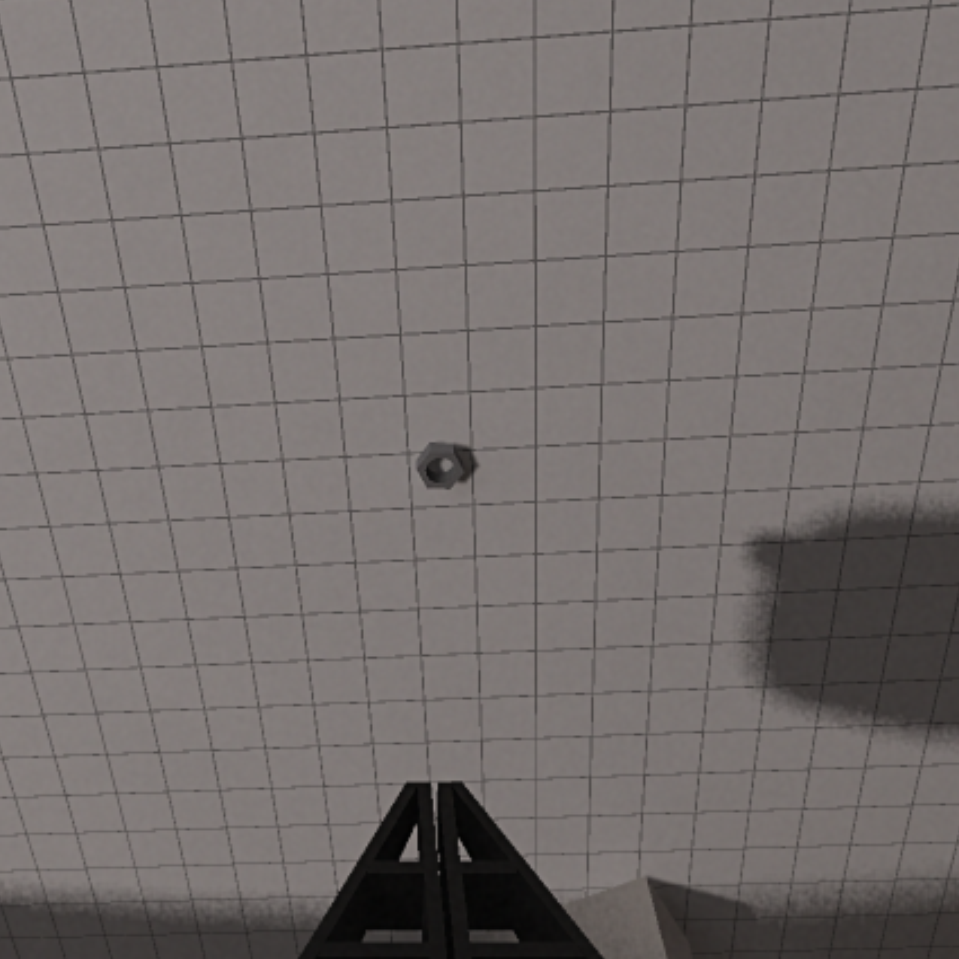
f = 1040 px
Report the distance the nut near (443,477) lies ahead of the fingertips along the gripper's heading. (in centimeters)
10.3 cm.

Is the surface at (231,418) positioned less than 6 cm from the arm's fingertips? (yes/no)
No.

